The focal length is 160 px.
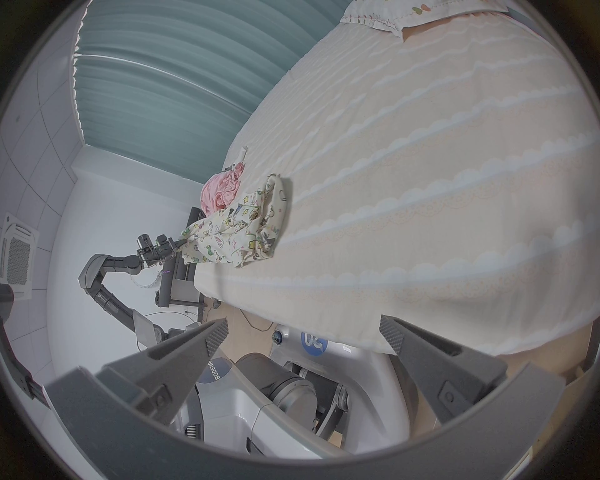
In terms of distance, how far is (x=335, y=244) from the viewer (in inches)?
8.22

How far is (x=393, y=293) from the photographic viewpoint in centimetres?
14.0

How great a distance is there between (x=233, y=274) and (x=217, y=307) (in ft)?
5.978

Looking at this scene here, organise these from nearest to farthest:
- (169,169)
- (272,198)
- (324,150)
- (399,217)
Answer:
1. (399,217)
2. (324,150)
3. (272,198)
4. (169,169)

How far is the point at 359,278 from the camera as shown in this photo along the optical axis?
0.171 m

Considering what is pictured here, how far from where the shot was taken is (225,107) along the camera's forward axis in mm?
1268

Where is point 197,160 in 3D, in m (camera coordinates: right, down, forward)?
(-1.455, -1.146, 1.933)

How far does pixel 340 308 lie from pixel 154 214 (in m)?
2.949

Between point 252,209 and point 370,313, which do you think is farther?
point 252,209

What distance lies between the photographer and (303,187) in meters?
0.296

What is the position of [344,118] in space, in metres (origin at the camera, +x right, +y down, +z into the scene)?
(0.083, -0.227, 0.250)

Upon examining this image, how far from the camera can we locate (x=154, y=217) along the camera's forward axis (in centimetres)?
197.2

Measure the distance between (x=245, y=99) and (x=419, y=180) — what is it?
1824mm

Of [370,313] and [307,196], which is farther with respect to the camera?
[307,196]

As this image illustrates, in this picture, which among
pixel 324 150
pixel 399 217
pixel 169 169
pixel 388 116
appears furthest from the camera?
pixel 169 169

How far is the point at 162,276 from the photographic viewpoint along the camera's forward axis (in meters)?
1.879

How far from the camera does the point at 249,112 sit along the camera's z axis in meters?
1.359

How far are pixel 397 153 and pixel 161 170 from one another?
3.170 meters

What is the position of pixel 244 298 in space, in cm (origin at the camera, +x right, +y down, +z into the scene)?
(-13.7, 14.3, 37.7)

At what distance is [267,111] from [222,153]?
149.1 cm

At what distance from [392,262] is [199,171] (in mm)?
2807

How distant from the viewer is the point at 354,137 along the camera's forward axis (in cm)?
22.2

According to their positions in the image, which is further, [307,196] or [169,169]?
[169,169]
